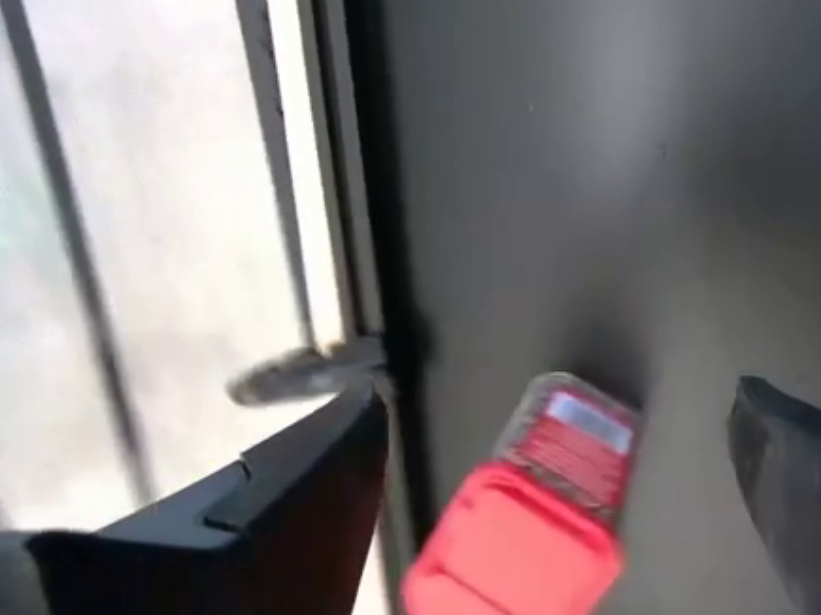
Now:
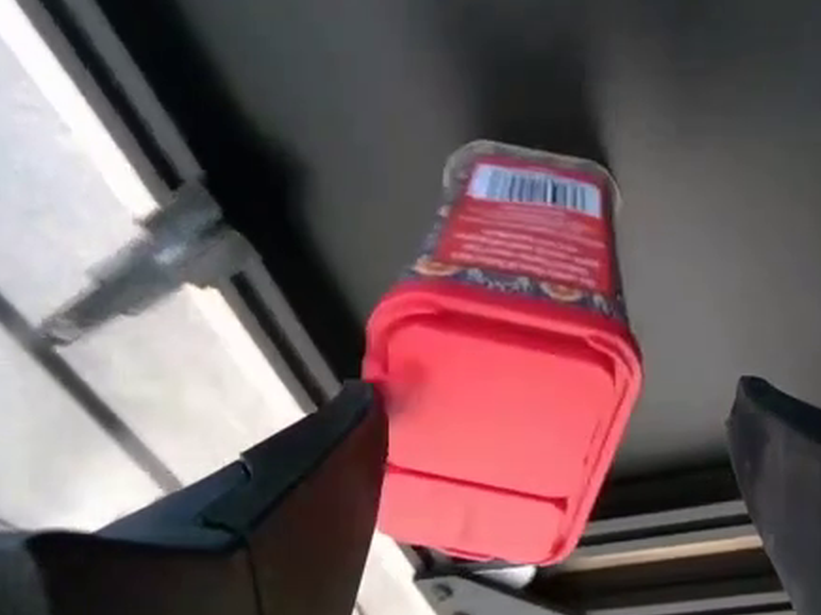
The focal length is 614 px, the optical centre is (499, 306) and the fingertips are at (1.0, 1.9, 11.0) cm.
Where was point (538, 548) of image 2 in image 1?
out of view
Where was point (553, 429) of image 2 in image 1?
[551, 583]
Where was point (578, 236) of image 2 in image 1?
[607, 465]
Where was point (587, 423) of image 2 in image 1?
[574, 586]
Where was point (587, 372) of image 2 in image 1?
[586, 554]
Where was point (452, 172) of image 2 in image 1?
[538, 387]
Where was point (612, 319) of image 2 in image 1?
[610, 525]
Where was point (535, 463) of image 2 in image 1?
[529, 599]
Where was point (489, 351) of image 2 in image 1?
[533, 522]
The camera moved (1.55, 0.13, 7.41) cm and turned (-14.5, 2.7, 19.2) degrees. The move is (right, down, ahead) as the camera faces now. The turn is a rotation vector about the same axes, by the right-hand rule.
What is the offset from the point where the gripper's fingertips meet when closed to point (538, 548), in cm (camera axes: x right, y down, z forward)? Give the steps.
Same point in image 1: out of view, so can't triangulate
Estimated depth ≈ 12.0 cm
Right of the camera = (x − centre x) × depth ÷ focal length = (538 − 499) × 12.0 ÷ 614 = 0.8 cm
Down from the camera = (y − centre y) × depth ÷ focal length = (548 − 306) × 12.0 ÷ 614 = 4.7 cm
Offset = (right, down, depth) − fingertips = (0.8, 4.7, 12.0) − (1.0, 1.9, 11.0) = (-0.2, 2.8, 1.0) cm
Between the fingers? no
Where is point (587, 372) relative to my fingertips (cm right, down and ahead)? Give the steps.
Same point in image 1: (586, 554)
Lens distortion: small, but the parallax is too slight for a reliable depth
Estimated depth ≈ 9.8 cm
Right of the camera = (x − centre x) × depth ÷ focal length = (587 − 499) × 9.8 ÷ 614 = 1.4 cm
Down from the camera = (y − centre y) × depth ÷ focal length = (372 − 306) × 9.8 ÷ 614 = 1.1 cm
Offset = (right, down, depth) − fingertips = (1.4, 1.1, 9.8) − (1.0, 1.9, 11.0) = (0.4, -0.8, -1.2) cm
Between the fingers? maybe
